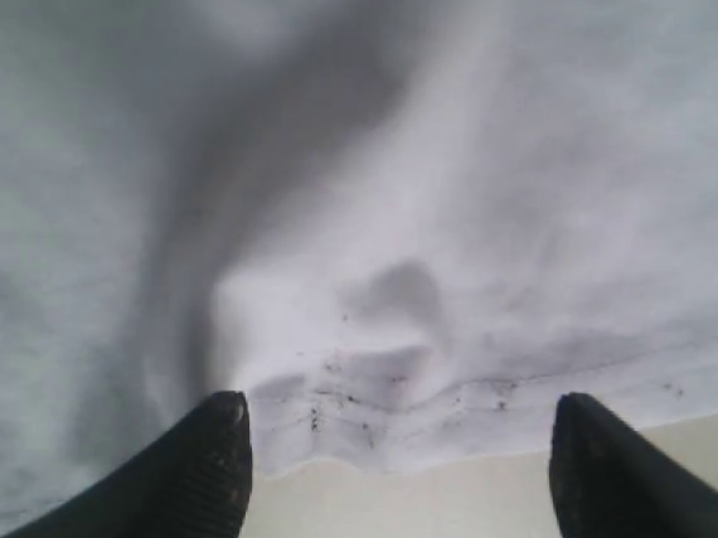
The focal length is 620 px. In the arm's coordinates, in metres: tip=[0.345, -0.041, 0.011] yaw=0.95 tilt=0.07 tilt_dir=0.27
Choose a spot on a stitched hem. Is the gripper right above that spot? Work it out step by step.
Stitched hem: at (504, 405)
Spot straight below the gripper: (390, 350)
Offset right in the image ≈ 0.028 m
Offset up in the image ≈ -0.015 m
Image right, in the arm's axes = (cos(yaw), sin(yaw)) = (cos(0.95), sin(0.95)) = (0.582, 0.813)
Image up, in the arm's axes = (-sin(yaw), cos(yaw)) = (-0.813, 0.582)
Move = offset right × image right + offset up × image up = 0.028 × (0.582, 0.813) + (-0.015) × (-0.813, 0.582) = (0.028, 0.014) m
Target = tip + move = (0.345, -0.041) + (0.028, 0.014) = (0.373, -0.027) m
Distance to move = √(0.028² + 0.014²) = 0.031 m
Lined up (within 0.02 m)? 0.031 ≥ 0.02, so no
